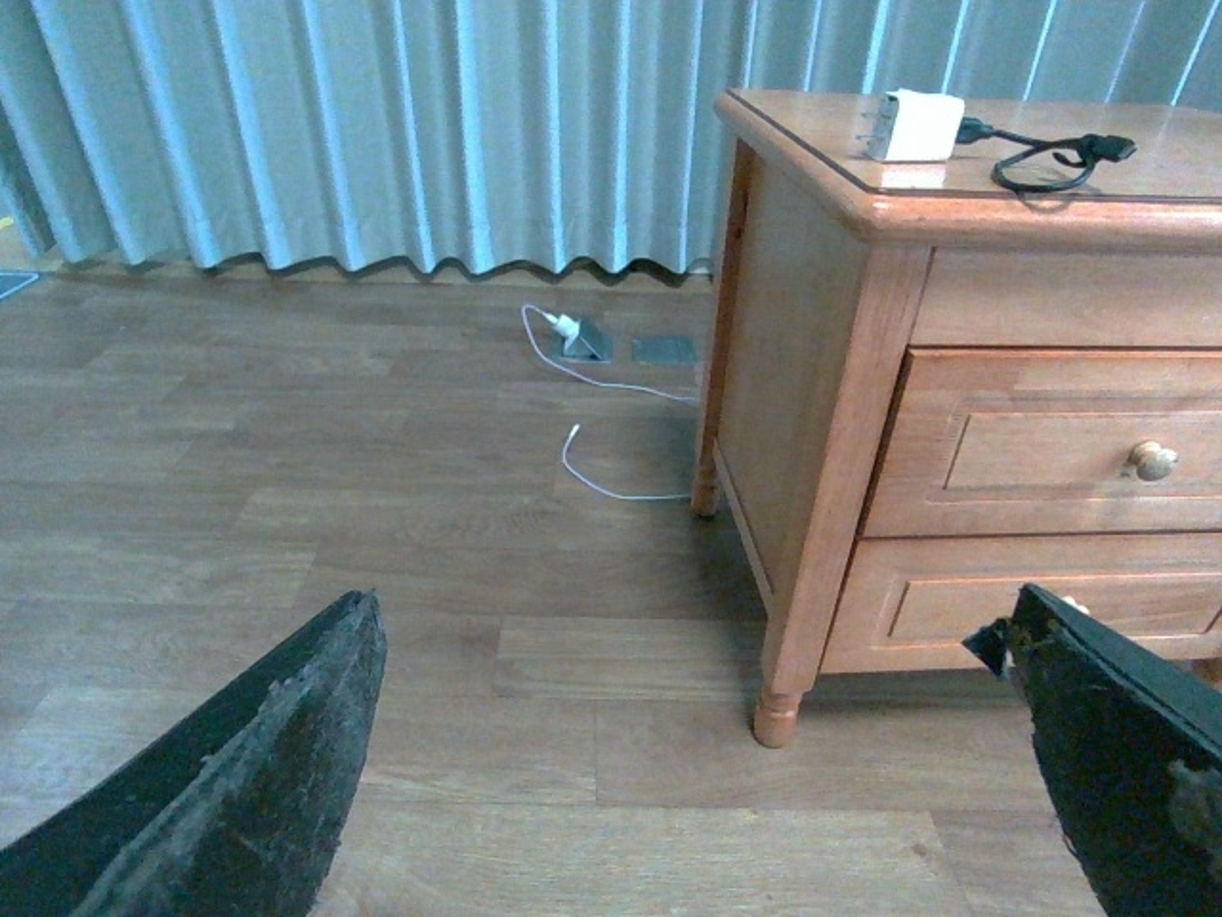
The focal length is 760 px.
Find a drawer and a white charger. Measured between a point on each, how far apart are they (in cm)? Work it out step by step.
Drawer: pixel (1012, 440), depth ≈ 51.1 cm
White charger: pixel (919, 123), depth ≈ 45.0 cm
Difference across the image ≈ 20.6 cm
Depth difference = 51.1 − 45.0 = 6.1 cm
Straight-line distance = √(difference across the image² + depth difference²) = √(20.6² + 6.1²) = 21.5 cm
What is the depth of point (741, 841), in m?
0.634
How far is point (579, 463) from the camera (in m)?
1.106
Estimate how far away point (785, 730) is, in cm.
69.7
